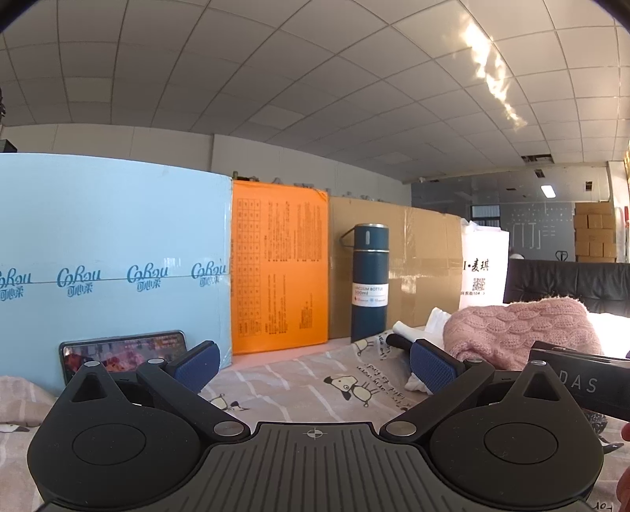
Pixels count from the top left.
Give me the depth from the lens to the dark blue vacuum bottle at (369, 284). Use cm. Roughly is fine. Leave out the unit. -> 49
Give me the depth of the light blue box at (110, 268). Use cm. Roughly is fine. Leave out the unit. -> 26
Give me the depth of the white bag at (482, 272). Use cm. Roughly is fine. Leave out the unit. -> 78
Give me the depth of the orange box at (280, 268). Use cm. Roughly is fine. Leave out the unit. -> 48
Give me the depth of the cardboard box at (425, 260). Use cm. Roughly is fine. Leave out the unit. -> 64
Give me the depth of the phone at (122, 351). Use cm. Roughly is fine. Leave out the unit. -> 26
